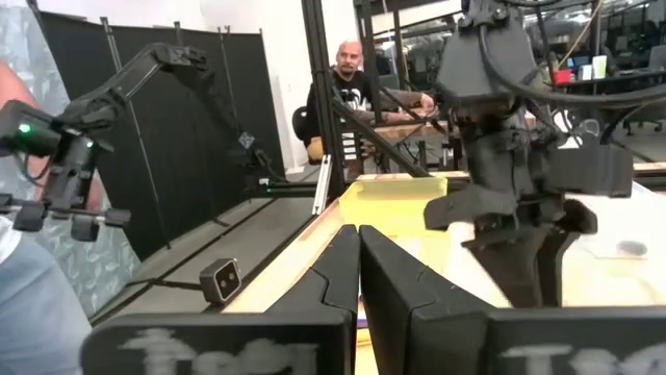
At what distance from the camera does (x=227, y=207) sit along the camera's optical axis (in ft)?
10.033

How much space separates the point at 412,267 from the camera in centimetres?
7.5

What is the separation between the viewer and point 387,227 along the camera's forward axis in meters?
0.583

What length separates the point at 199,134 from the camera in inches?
109.70

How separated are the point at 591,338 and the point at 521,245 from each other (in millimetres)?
241

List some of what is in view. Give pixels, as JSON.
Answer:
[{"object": "person", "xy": [354, 77]}]

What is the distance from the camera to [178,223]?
8.543 feet

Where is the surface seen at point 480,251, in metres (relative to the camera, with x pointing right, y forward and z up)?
(0.116, 0.265, -0.050)

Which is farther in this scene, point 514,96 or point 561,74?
point 561,74

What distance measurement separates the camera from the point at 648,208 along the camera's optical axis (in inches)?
20.12

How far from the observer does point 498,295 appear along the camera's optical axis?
1.305ft

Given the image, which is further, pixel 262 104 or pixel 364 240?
pixel 262 104

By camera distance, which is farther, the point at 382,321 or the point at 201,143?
the point at 201,143

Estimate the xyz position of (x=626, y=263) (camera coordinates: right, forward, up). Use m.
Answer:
(0.367, 0.417, -0.093)

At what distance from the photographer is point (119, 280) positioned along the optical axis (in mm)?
2041

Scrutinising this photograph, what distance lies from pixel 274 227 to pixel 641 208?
93.67 inches

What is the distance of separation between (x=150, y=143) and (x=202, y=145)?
1.525ft

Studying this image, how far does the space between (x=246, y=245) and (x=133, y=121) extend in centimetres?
114.4
